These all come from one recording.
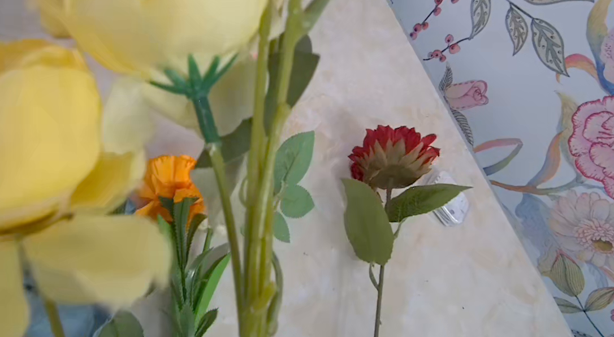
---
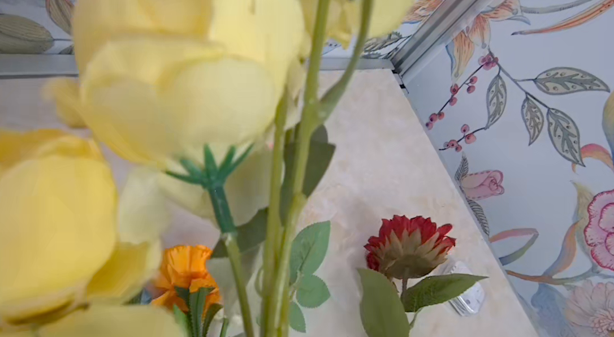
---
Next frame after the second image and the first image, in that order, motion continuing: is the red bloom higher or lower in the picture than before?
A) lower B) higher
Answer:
B) higher
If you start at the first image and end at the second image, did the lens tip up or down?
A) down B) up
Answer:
B) up
